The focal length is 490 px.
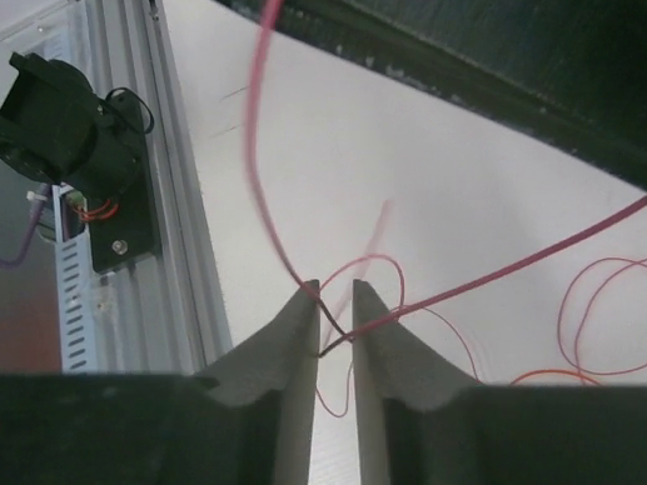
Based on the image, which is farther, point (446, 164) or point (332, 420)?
point (446, 164)

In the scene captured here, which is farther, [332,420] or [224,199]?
[224,199]

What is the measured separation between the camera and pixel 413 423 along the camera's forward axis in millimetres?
42

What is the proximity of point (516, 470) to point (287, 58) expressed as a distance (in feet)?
1.662

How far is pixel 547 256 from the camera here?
350 mm

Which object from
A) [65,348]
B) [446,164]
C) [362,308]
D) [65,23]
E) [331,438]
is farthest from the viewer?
[65,23]

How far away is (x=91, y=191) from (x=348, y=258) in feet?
0.831

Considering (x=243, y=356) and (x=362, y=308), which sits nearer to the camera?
(x=243, y=356)

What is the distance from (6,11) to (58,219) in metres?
0.332

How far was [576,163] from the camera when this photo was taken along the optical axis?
367 millimetres

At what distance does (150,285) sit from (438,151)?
28.0 centimetres

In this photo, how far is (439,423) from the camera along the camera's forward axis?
1.59 inches

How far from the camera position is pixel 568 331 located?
32.9cm

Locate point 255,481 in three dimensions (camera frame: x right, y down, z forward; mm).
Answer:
(-8, 27, 55)

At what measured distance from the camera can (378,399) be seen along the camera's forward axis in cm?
6.8

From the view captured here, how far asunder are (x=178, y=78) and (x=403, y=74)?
0.524 metres

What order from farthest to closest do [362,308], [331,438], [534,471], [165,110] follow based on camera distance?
[165,110] → [331,438] → [362,308] → [534,471]

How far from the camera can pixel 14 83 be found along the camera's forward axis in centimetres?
36.0

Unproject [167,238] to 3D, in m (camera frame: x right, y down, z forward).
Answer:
(-0.145, -0.004, 0.457)

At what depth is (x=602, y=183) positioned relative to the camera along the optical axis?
356 mm

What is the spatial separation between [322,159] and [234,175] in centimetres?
8.6

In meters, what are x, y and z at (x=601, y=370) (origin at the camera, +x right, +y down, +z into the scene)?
(0.184, 0.085, 0.315)

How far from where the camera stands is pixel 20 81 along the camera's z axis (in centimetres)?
36.3
